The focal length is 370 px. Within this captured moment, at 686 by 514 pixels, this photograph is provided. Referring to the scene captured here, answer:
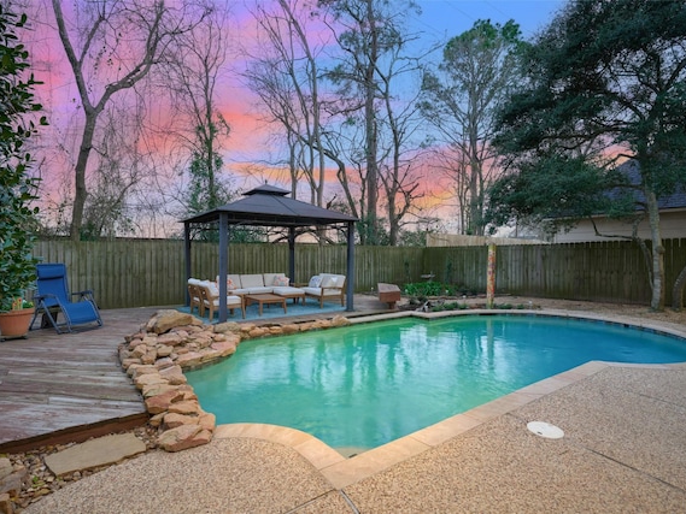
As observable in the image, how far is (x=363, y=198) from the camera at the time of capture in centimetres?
1649

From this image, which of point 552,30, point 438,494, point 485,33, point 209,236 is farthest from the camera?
point 485,33

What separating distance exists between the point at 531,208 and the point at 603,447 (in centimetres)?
822

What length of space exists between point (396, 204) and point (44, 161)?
12476 mm

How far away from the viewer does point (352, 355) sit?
580 cm

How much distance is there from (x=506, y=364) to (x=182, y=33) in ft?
37.0

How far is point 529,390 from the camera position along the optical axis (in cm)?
361

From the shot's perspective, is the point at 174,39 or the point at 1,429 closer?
the point at 1,429

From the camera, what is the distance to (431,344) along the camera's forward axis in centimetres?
640

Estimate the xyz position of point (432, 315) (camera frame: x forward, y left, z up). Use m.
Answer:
(8.06, -1.93, -1.28)

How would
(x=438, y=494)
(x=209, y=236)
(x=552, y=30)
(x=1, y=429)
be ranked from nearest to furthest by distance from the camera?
(x=438, y=494)
(x=1, y=429)
(x=552, y=30)
(x=209, y=236)

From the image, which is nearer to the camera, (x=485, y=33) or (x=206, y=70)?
(x=206, y=70)

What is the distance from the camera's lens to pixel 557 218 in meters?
9.65

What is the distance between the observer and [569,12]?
8172mm

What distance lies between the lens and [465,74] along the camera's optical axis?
50.6 ft

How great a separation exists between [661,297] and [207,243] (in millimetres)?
10898

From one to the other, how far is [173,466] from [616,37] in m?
9.91

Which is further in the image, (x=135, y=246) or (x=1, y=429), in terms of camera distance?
(x=135, y=246)

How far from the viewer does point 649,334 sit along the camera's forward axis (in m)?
6.54

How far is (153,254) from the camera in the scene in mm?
9001

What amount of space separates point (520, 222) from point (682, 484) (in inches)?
380

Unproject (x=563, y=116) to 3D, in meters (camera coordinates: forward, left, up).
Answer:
(8.36, -4.95, 3.17)

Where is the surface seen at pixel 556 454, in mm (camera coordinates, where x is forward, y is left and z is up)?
(2418, -1386, -1284)
